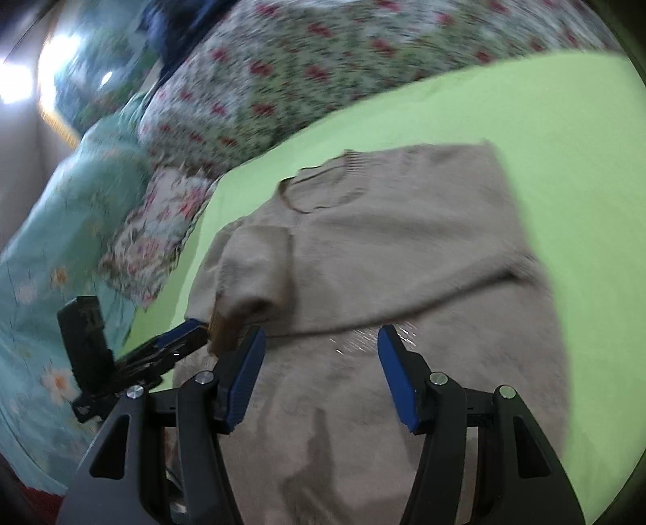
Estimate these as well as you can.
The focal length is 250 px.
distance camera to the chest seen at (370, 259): 0.23 meters
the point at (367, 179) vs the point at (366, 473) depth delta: 0.17 meters
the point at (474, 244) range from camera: 0.18 meters
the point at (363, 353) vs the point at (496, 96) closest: the point at (363, 353)
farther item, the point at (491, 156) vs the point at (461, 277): the point at (491, 156)
